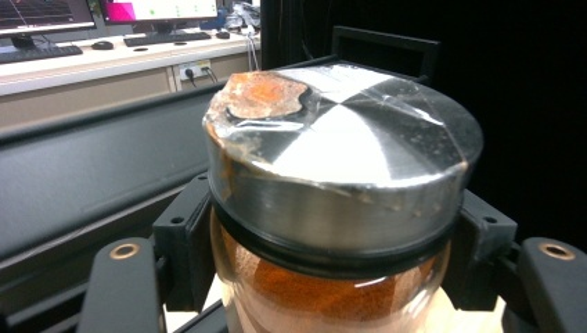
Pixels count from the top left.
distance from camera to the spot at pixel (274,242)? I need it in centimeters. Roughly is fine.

Roughly 7 centimeters.

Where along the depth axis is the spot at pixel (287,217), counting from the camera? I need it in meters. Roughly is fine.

Roughly 0.06 meters.

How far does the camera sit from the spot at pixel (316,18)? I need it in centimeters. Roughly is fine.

Roughly 109 centimeters.

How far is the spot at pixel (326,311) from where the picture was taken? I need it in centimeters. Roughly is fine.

Roughly 7 centimeters.

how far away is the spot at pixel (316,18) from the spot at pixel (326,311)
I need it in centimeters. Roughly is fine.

Roughly 117 centimeters.

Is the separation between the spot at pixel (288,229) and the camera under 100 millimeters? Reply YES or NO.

YES.

